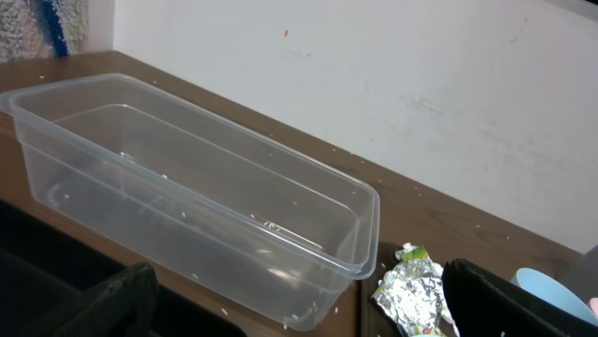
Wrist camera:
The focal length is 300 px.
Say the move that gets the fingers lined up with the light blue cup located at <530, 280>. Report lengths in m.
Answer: That's 0.233 meters to the right and 0.163 meters down.
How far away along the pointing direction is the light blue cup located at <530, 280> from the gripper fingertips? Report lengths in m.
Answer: 0.154 meters forward.
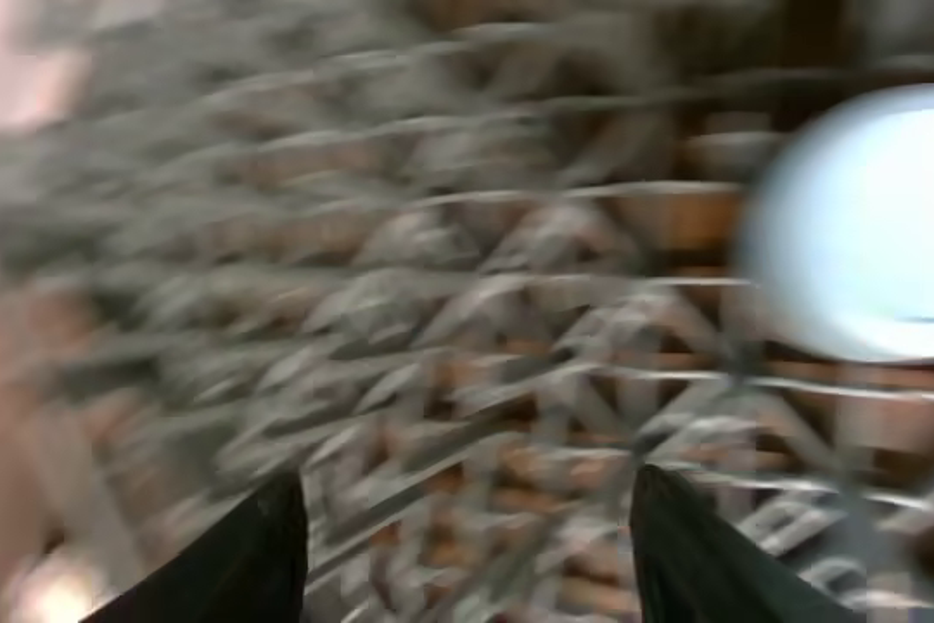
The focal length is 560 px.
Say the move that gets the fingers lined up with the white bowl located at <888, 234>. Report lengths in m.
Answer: That's 0.094 meters to the right and 0.034 meters up.
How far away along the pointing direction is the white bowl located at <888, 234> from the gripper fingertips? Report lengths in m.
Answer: 0.051 meters forward.
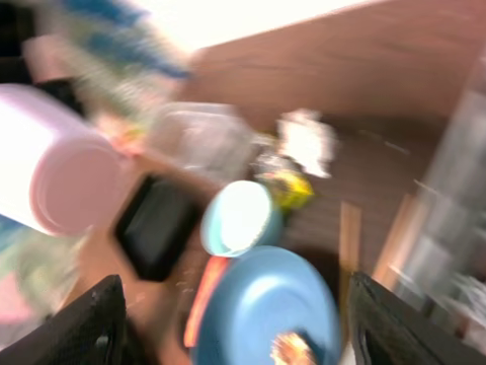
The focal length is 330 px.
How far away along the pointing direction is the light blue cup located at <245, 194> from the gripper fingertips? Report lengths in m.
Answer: 0.381 meters forward.
